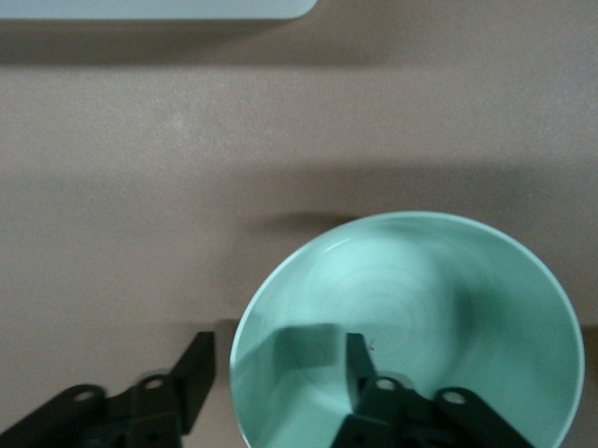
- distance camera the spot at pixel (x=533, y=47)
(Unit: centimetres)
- 14.3 cm, roughly.
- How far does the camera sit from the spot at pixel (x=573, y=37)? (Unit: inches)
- The camera is 5.6 in from the spot at pixel (x=573, y=37).
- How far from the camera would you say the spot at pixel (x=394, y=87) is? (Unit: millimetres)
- About 146 mm.
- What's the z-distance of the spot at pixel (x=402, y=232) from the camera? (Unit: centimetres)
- 15.4 cm or so.
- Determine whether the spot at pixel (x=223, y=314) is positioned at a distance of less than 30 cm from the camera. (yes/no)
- yes
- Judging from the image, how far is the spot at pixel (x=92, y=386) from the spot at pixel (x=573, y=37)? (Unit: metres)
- ~0.215 m
